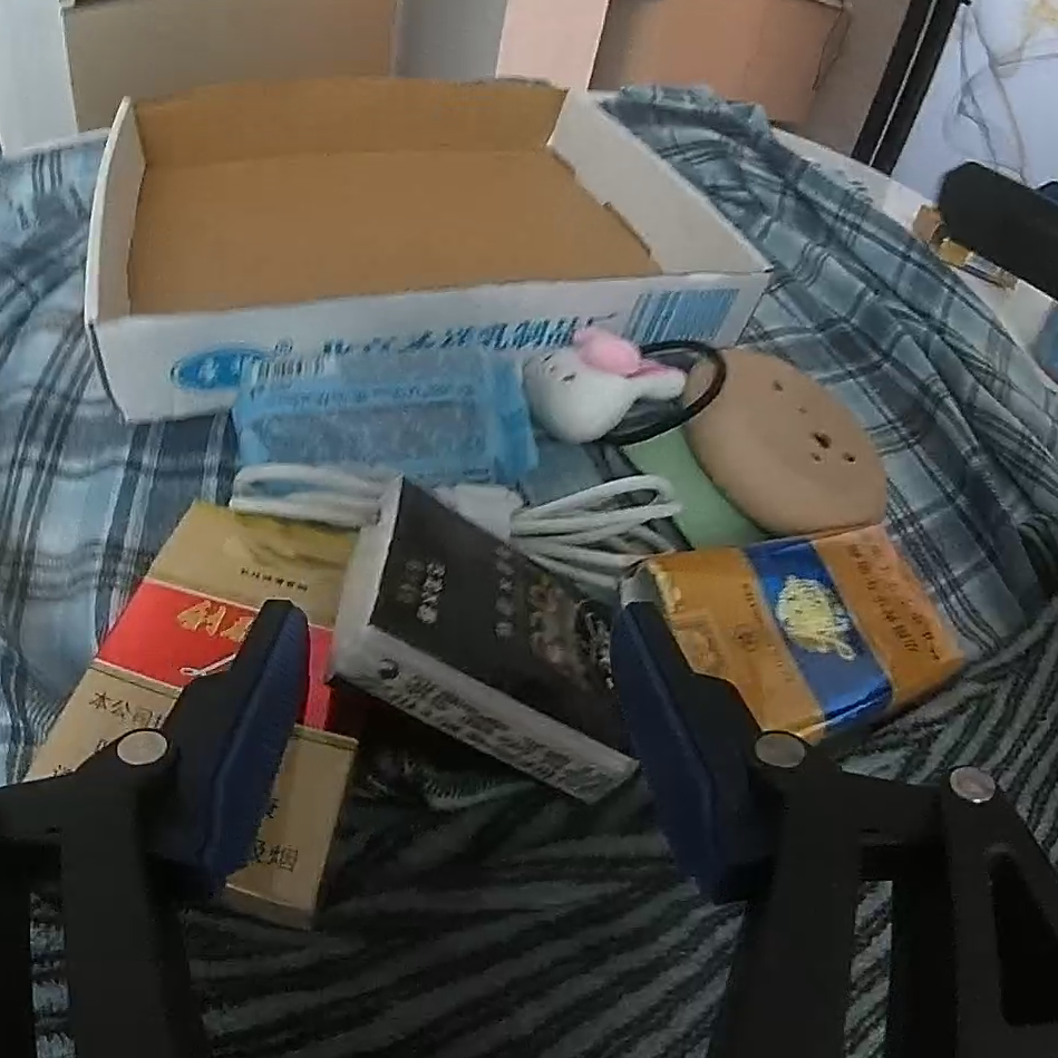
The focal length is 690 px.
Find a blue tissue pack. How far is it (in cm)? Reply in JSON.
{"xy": [436, 417], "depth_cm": 18.2}
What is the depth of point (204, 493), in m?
0.18
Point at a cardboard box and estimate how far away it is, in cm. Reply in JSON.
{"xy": [331, 216], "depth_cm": 28.7}
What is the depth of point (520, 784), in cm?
12.9
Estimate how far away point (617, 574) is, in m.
0.17
